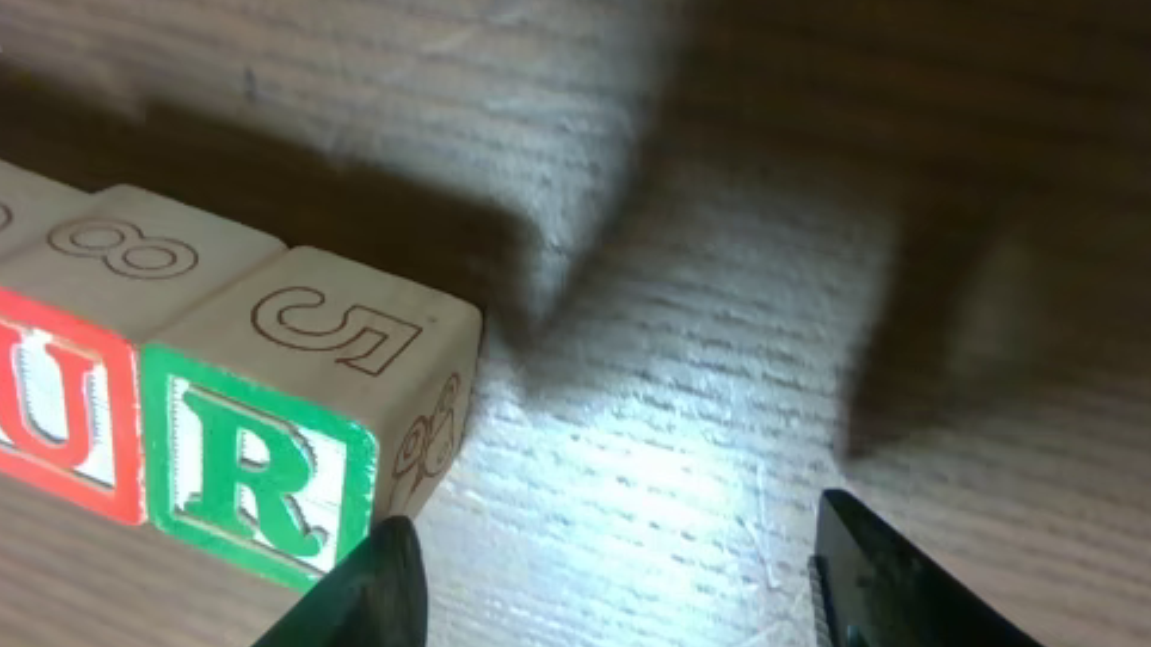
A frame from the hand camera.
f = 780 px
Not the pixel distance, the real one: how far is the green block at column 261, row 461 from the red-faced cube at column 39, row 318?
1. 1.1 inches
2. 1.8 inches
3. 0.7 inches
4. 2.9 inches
1

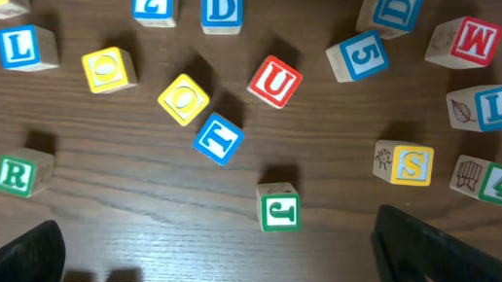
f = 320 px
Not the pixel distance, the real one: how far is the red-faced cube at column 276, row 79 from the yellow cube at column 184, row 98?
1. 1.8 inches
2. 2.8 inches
2

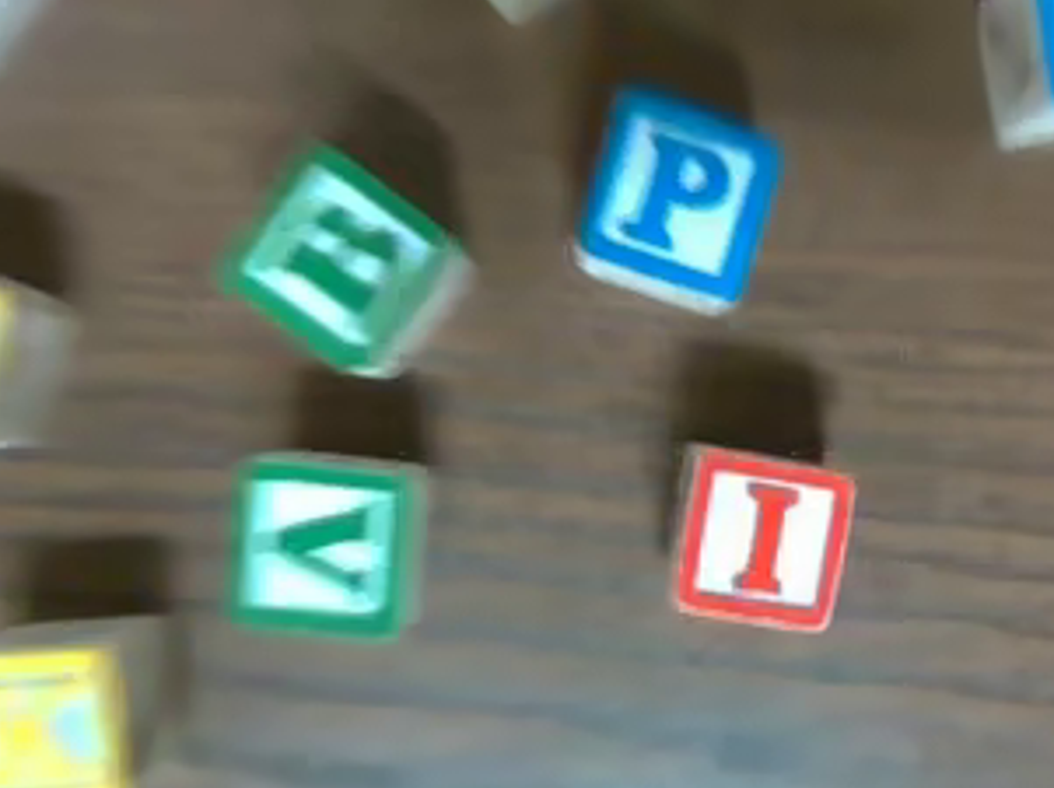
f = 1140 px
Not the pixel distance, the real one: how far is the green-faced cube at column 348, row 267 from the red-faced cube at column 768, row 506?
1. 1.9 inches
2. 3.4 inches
2

